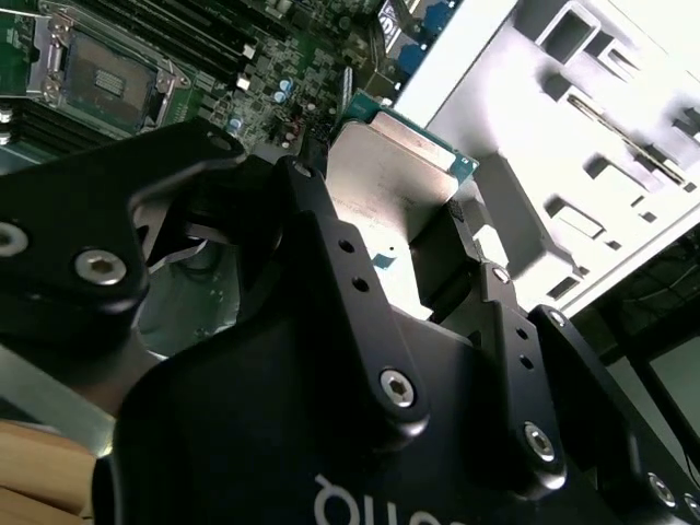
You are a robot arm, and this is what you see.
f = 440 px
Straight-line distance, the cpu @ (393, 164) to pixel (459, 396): 8 centimetres.
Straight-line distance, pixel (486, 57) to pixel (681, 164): 21 centimetres.
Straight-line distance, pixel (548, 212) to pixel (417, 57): 26 centimetres.
